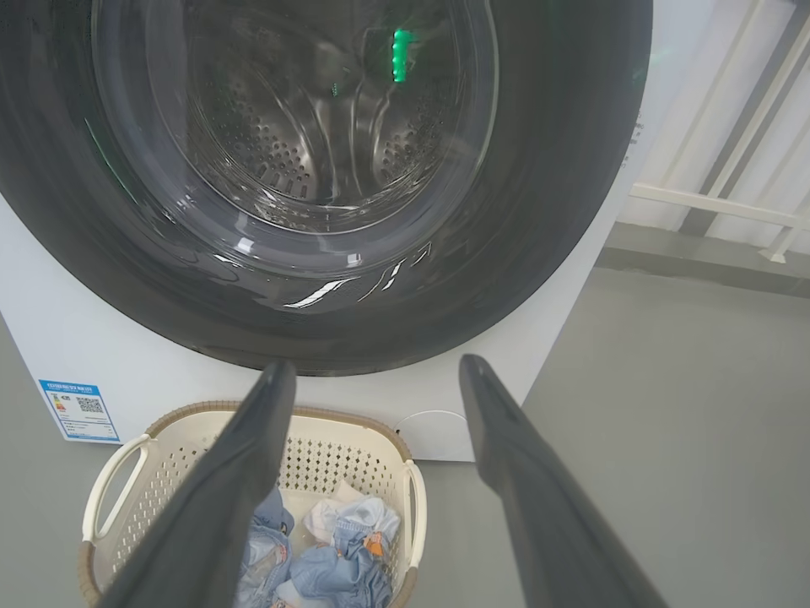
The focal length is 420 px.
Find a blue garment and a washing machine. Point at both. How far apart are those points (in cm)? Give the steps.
Blue garment: pixel (345, 579), depth ≈ 36.9 cm
Washing machine: pixel (308, 182), depth ≈ 39.7 cm
Gap across the image ≈ 36.5 cm
Depth gap = 39.7 - 36.9 = 2.8 cm
Total distance = √(gap across the image² + depth gap²) = √(36.5² + 2.8²) = 36.6 cm
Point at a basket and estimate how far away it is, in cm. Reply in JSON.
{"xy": [342, 446], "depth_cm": 49.9}
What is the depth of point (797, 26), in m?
0.974
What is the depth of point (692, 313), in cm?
108.3
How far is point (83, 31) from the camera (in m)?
0.275
